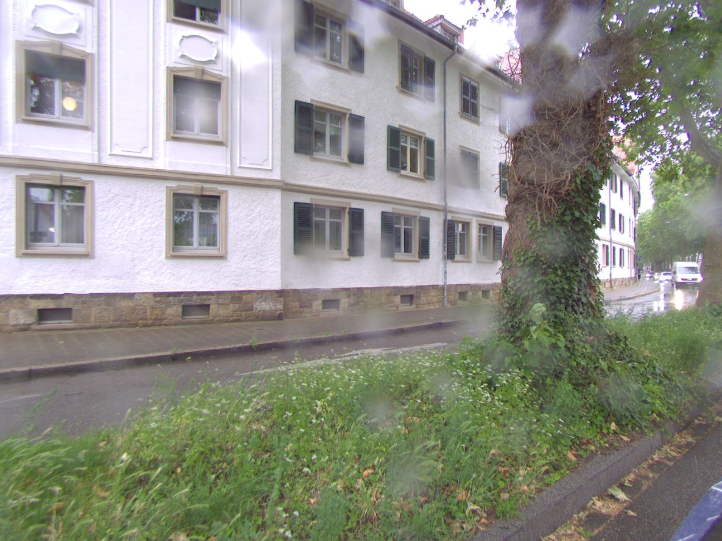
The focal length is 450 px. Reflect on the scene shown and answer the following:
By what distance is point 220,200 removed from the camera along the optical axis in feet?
40.1

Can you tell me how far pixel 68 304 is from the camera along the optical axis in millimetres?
10721

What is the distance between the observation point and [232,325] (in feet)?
38.6

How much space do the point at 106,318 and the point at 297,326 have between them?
4596mm

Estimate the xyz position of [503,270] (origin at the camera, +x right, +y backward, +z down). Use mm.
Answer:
(1620, -5084, 5)

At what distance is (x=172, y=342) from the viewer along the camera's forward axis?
915 centimetres

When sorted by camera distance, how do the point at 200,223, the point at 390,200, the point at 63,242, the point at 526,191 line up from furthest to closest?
the point at 390,200 > the point at 200,223 > the point at 63,242 > the point at 526,191

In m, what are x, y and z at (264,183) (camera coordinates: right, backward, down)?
(-2.70, -12.57, -2.36)

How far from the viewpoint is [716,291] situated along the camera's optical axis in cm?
1020

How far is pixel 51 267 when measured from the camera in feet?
35.0

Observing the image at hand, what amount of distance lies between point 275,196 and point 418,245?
6.13m

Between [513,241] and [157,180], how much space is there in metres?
9.68

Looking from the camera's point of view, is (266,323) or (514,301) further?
(266,323)

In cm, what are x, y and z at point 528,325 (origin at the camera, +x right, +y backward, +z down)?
(172, -459, 54)

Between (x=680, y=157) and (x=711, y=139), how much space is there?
8254 millimetres

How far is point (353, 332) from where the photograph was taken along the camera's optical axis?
35.8 ft

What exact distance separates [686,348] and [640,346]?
1.77 ft

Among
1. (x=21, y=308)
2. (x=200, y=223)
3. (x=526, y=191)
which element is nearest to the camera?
(x=526, y=191)

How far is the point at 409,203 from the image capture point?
16150 mm

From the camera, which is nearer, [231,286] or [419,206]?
[231,286]

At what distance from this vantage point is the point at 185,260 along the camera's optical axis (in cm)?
1185

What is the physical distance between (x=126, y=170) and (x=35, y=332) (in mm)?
4143
